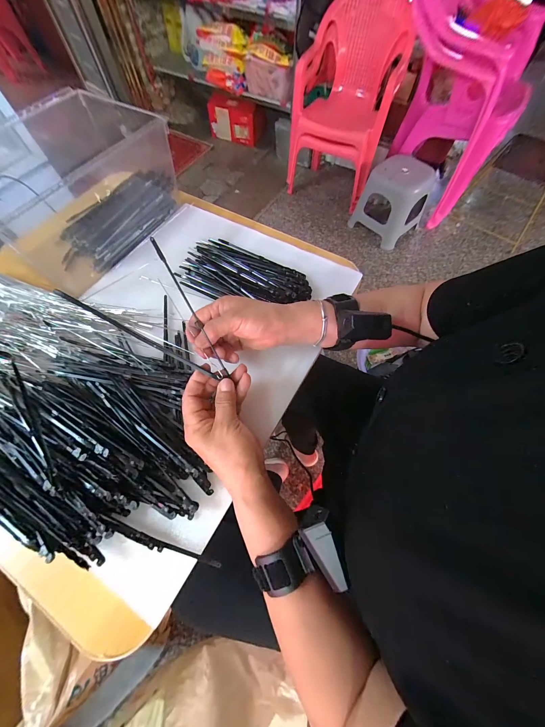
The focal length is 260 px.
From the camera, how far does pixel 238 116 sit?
1.82m

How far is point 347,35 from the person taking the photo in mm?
1269

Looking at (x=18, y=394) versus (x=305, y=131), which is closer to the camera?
(x=18, y=394)

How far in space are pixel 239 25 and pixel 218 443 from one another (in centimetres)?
246.6

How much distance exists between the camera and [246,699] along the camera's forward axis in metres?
0.53

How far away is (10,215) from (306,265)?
3.406 ft

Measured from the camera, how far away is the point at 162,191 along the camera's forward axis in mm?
483

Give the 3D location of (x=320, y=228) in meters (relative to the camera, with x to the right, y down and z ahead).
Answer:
(0.286, -0.806, 1.571)

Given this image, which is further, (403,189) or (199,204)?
(403,189)

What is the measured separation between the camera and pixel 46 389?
1.051 ft

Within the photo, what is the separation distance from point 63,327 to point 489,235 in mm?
2053

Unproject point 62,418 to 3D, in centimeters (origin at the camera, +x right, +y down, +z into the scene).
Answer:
(-24.1, 6.3, 30.0)

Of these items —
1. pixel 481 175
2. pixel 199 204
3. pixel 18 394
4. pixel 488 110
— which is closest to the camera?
pixel 18 394

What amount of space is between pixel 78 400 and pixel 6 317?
0.538 ft

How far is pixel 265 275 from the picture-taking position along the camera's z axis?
0.41 meters

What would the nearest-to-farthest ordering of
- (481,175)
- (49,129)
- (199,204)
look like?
(199,204) → (49,129) → (481,175)

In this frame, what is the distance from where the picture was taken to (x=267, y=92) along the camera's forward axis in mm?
1666

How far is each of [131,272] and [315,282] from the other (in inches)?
12.20

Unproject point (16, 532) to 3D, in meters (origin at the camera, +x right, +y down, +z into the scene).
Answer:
(-0.273, 0.180, 0.281)

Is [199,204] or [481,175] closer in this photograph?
[199,204]

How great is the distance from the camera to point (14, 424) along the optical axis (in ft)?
1.01

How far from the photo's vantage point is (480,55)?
1.12 meters

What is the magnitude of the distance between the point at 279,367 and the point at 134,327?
215 millimetres
